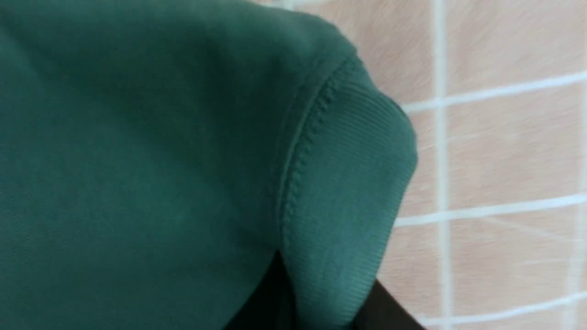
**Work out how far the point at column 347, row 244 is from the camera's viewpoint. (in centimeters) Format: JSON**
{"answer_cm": 8.7}

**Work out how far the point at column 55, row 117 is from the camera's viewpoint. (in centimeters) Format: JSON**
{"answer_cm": 13.5}

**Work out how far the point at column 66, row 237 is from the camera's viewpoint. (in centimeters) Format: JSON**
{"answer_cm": 14.3}

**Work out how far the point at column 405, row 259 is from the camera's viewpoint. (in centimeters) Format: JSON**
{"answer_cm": 14.7}

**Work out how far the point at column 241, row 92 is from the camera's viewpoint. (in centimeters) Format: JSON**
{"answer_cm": 12.2}

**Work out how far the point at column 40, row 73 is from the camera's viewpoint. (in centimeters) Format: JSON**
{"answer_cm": 13.2}

